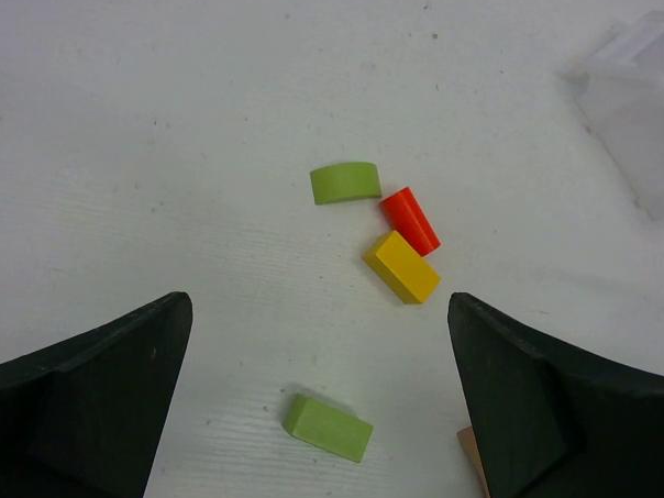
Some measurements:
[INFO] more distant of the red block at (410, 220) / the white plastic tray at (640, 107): The white plastic tray.
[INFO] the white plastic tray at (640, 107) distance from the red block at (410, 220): 0.234 meters.
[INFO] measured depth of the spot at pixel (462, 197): 0.349 meters.
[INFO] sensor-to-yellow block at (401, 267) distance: 0.298 meters.
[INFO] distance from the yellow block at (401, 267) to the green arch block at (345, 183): 0.072 meters.
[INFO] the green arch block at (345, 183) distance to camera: 0.305 meters.
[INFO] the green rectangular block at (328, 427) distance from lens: 0.269 meters.
